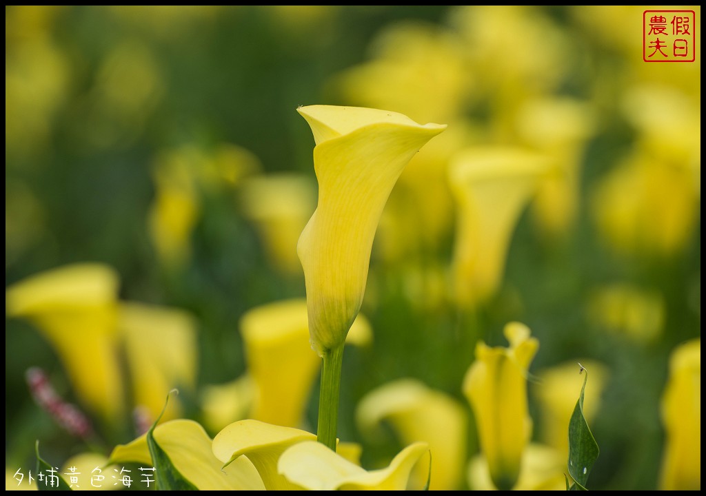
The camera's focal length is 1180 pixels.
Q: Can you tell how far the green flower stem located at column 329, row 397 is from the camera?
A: 49.9 cm
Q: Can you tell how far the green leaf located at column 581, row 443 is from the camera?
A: 50.7 cm
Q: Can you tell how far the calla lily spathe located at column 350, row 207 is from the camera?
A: 50.4 cm
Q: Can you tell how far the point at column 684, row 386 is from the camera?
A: 62.1 cm
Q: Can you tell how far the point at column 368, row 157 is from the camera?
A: 49.2 cm
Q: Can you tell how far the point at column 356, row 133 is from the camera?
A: 47.6 cm
